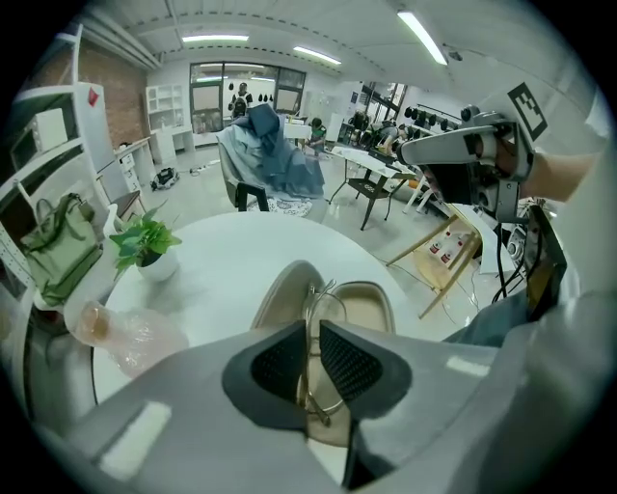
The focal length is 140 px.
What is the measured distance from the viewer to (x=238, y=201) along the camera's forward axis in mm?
505

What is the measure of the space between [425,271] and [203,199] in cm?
219.7

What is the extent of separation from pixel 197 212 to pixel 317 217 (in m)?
1.297

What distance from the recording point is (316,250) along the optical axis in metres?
0.246

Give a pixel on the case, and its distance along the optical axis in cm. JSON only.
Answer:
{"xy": [362, 301], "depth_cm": 16.2}

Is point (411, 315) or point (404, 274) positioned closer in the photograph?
point (411, 315)

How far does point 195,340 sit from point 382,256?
1.454 m

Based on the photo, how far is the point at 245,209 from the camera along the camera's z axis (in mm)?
544

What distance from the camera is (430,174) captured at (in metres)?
0.135

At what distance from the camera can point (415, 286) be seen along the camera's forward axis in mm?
1134

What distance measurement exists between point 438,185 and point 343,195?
6.618 ft

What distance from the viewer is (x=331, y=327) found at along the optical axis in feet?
0.305

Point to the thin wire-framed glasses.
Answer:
(321, 301)

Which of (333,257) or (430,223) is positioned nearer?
(333,257)

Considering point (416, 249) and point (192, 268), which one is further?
point (416, 249)

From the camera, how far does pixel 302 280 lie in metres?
0.149

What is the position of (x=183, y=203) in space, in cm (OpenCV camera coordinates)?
(-141.9, -50.4, 129.2)

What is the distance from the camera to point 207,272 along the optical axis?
0.602 ft

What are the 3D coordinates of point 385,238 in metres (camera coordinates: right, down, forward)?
(0.825, -0.102, 1.505)
